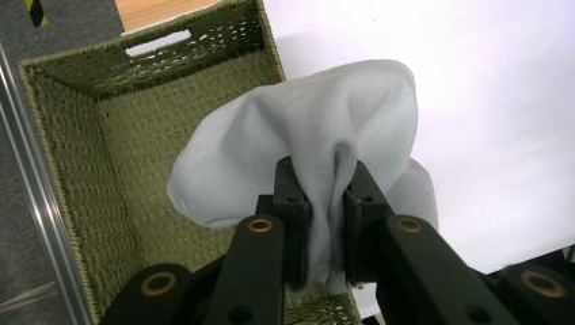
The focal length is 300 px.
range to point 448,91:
42 cm
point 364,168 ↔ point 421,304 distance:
6 cm
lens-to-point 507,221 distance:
42 cm
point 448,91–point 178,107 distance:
39 cm
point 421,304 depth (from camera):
5 cm
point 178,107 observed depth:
41 cm
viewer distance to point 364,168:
10 cm
